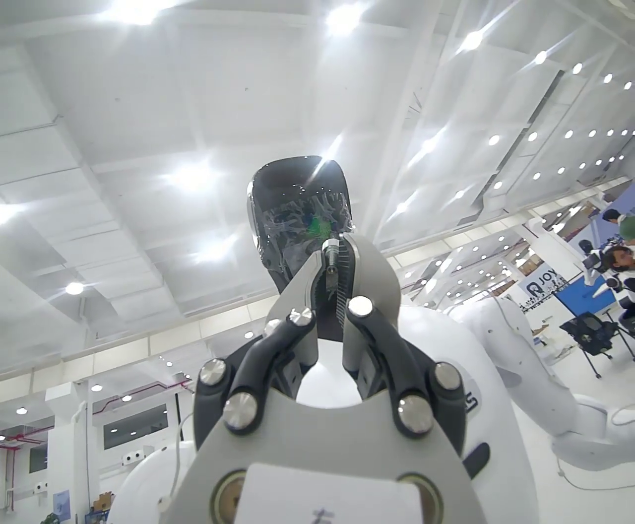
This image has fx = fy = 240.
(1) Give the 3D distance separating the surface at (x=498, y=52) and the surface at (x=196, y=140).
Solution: about 15.5 feet
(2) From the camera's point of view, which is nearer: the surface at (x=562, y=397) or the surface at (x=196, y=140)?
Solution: the surface at (x=562, y=397)
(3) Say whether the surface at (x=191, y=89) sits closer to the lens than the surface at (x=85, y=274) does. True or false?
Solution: true
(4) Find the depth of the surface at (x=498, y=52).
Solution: about 11.5 feet
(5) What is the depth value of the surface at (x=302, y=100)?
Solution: about 10.7 feet
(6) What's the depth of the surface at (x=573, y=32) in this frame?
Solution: about 11.5 feet
